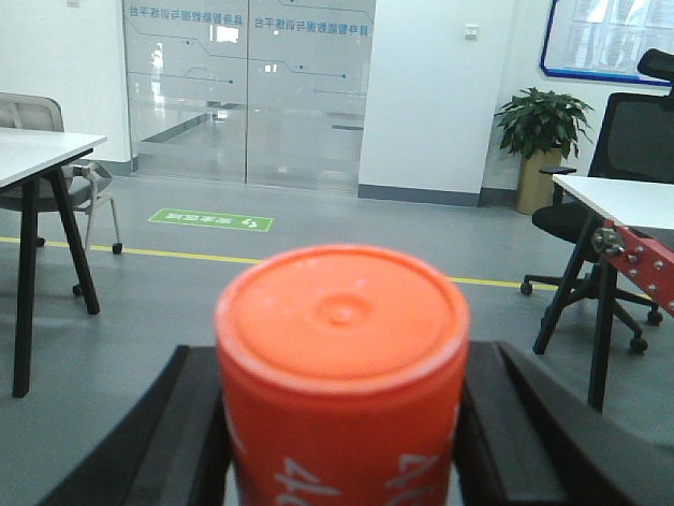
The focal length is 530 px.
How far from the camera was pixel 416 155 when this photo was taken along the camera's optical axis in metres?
4.16

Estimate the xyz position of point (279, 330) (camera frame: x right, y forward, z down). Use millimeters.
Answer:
(-9, 82, 12)

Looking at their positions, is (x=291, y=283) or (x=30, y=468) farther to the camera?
(x=30, y=468)

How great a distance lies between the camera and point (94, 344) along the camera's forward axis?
204.1cm

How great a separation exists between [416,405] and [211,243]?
3126 millimetres

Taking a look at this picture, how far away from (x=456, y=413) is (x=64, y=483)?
5.6cm

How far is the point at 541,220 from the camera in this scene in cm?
245.0

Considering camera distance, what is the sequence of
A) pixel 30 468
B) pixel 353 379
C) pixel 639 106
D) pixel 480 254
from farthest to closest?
pixel 480 254, pixel 639 106, pixel 30 468, pixel 353 379

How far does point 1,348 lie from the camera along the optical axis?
1.97m

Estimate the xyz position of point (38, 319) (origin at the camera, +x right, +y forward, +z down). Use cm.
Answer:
(-120.7, 217.8, 26.8)

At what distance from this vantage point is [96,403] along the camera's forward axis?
173.3 cm

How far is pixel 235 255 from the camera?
9.732 ft

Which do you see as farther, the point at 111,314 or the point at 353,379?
the point at 111,314

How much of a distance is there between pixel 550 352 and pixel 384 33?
2630mm

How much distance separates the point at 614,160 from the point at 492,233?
1138mm

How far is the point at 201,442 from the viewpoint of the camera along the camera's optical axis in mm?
80

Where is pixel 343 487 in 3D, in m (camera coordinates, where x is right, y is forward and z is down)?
(0.001, 0.079, 0.034)

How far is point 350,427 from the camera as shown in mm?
75

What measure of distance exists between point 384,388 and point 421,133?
4187mm

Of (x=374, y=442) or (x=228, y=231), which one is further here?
(x=228, y=231)

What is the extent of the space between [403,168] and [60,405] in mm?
3078

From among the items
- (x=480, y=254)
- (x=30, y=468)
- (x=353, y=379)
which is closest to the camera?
(x=353, y=379)

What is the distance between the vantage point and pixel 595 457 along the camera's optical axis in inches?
2.77
